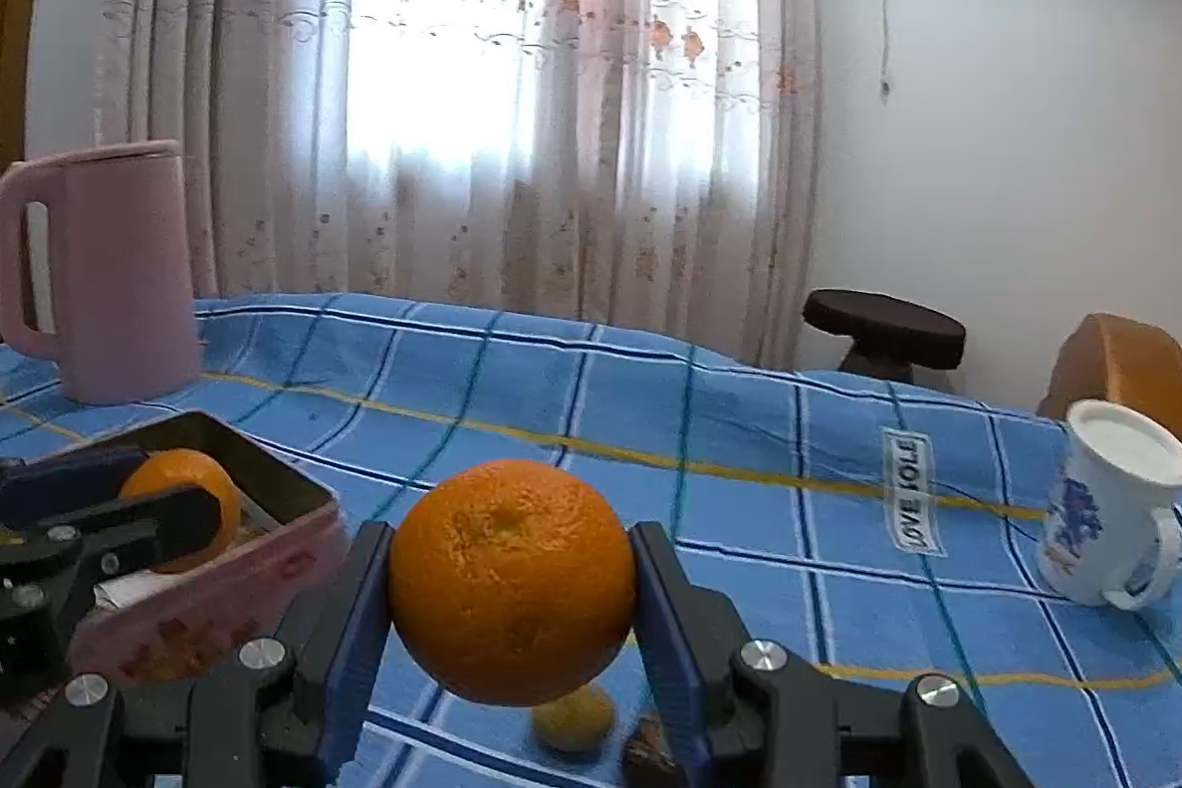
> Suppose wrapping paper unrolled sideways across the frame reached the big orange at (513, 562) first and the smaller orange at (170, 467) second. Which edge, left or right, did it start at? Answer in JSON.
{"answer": "right"}
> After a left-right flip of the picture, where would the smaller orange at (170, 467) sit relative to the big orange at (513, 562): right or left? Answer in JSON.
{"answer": "right"}
